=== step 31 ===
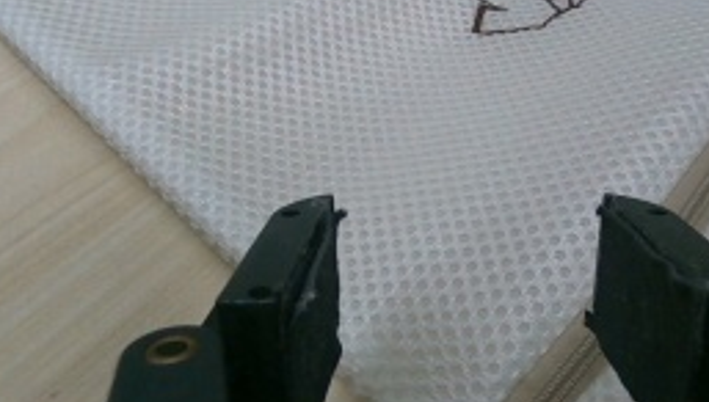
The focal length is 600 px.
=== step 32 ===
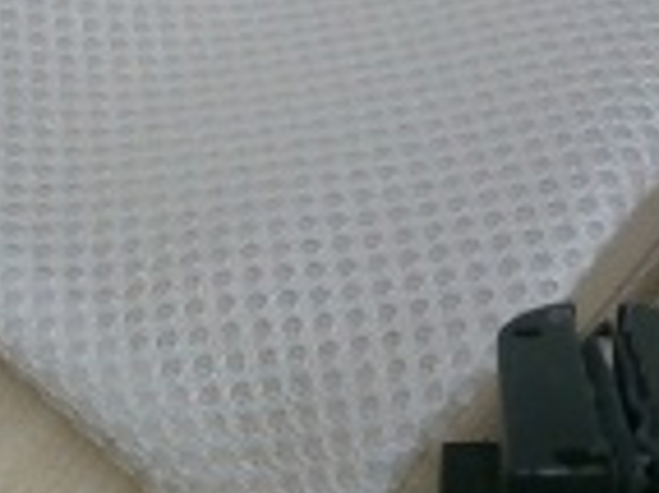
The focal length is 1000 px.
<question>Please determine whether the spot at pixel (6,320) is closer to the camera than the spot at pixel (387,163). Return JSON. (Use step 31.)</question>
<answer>{"value": true}</answer>
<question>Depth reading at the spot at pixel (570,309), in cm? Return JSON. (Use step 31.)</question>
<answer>{"value_cm": 14.8}</answer>
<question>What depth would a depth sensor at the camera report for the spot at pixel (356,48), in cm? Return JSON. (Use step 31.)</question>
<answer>{"value_cm": 19.8}</answer>
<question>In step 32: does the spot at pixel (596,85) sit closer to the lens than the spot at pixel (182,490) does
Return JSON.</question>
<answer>{"value": false}</answer>
